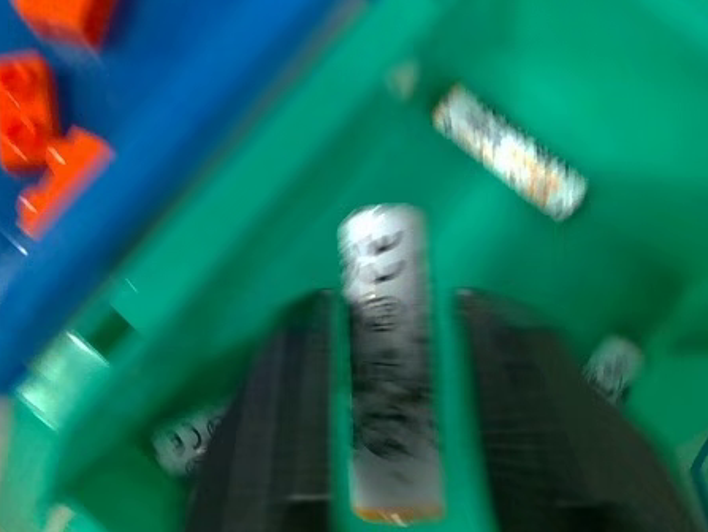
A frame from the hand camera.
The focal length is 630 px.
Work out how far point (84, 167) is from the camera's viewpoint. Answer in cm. 16.7 cm.
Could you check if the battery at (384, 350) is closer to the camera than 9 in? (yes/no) Yes.
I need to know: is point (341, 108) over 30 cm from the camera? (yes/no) No.
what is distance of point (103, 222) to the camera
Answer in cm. 11.4 cm.
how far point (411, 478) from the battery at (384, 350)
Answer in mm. 20 mm.
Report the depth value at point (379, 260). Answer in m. 0.102 m.
